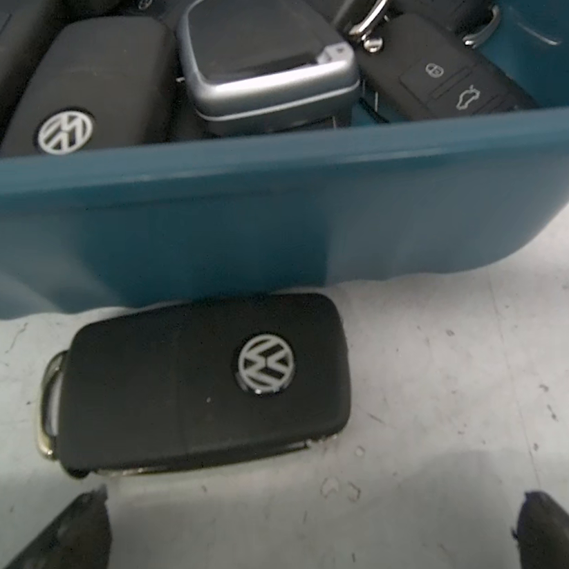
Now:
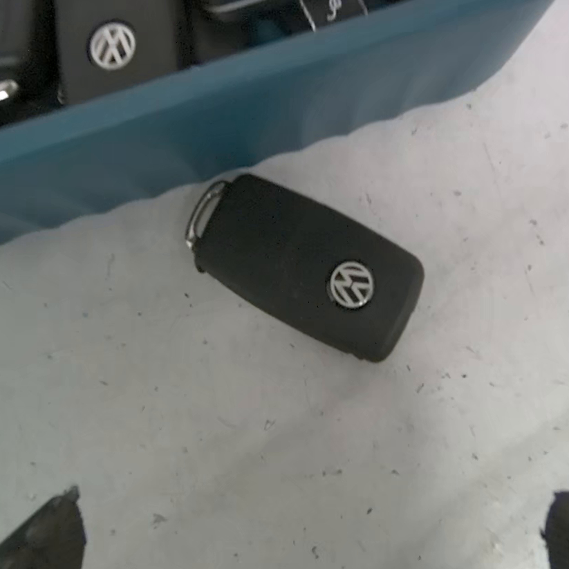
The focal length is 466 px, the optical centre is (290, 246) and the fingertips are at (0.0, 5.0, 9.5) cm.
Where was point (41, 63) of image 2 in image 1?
out of view
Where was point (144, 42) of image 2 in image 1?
[100, 136]
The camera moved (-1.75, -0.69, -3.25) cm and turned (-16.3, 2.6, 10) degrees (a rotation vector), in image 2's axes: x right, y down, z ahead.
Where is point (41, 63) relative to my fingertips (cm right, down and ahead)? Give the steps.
Same point in image 1: out of view, so can't triangulate
Depth ≈ 12.2 cm
Right of the camera ≈ -6.6 cm
Down from the camera ≈ -4.5 cm
Offset = (right, down, depth) − fingertips = (-6.6, -4.5, 12.2) − (0.0, 5.0, 9.5) = (-6.6, -9.5, 2.7) cm
Would the fingertips close on that exact spot? no
